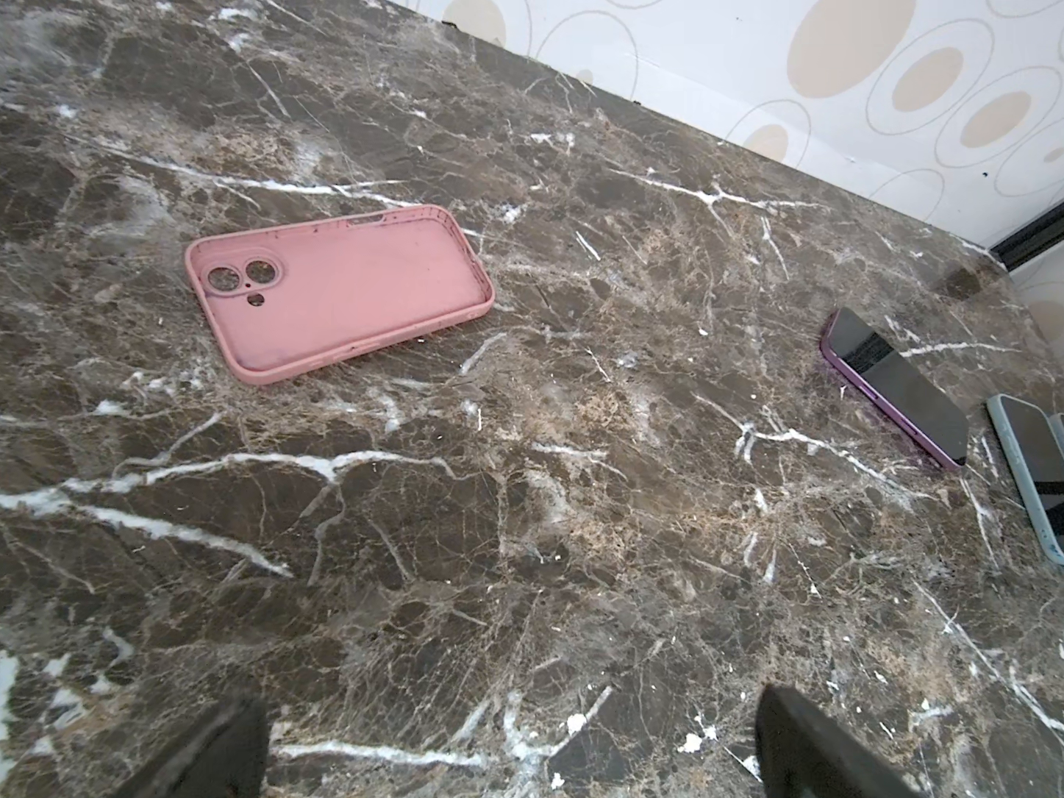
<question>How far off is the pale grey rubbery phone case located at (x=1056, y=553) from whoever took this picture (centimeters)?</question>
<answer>40.7</answer>
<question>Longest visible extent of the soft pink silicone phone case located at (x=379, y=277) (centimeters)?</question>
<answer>15.1</answer>
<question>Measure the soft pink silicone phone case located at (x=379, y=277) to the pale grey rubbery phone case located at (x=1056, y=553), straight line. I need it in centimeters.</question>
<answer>56.5</answer>
